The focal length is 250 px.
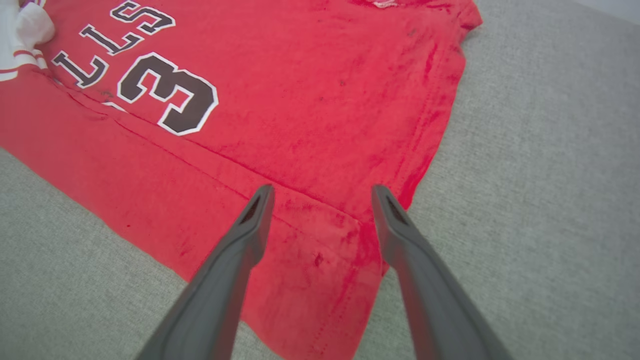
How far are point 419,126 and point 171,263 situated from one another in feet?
0.570

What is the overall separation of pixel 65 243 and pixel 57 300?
0.036m

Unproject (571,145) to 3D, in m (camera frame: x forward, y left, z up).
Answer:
(0.156, -0.168, 0.020)

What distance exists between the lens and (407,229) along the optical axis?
0.082 meters

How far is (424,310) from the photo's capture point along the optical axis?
0.201ft

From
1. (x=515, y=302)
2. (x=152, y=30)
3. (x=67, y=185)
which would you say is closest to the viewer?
(x=515, y=302)

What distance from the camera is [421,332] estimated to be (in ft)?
0.201

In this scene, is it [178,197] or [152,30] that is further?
[152,30]

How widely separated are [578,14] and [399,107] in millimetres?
218

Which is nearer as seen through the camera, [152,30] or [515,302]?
[515,302]

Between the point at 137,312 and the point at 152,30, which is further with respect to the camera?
the point at 152,30

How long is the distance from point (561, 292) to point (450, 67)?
0.152 metres

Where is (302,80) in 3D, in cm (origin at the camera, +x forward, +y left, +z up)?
(17.5, 1.2, 6.9)

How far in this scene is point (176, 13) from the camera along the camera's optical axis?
20.7cm

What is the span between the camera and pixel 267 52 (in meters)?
0.186

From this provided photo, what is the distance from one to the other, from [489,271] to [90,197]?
0.826 ft

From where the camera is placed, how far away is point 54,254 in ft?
0.507

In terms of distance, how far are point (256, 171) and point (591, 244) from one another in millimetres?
207

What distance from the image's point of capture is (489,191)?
14.8 centimetres

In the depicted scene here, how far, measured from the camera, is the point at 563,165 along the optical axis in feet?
0.498

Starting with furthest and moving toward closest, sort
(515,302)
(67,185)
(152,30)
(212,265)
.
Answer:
(152,30), (67,185), (515,302), (212,265)

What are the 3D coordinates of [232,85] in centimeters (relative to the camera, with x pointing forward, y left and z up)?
(17.7, 6.3, 6.6)

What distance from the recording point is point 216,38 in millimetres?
194
